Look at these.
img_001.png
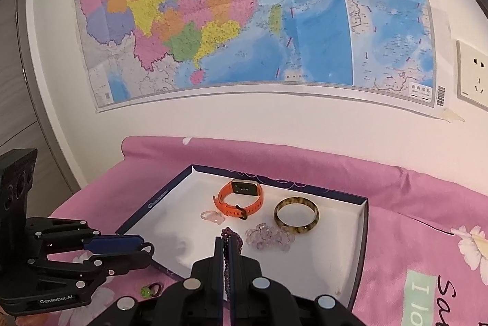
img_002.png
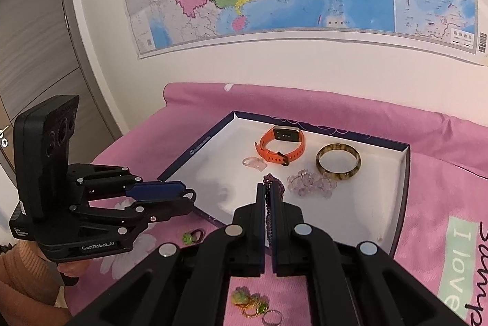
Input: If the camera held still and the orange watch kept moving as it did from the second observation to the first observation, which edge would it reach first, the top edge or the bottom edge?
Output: The bottom edge
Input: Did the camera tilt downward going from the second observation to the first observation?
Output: No
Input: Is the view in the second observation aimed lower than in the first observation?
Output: Yes
